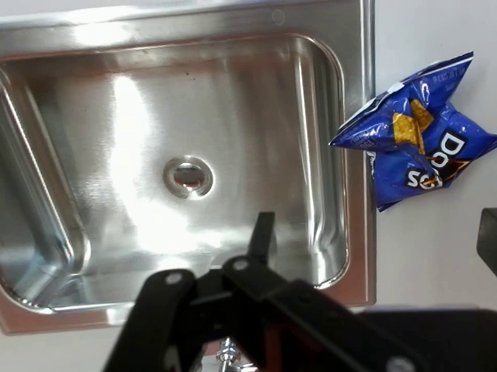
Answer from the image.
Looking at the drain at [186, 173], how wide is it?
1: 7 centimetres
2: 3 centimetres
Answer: 1: 7 centimetres
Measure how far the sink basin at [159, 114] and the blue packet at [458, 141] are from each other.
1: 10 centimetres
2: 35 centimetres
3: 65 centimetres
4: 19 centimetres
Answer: 2: 35 centimetres
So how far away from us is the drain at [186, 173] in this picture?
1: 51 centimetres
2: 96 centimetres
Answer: 1: 51 centimetres
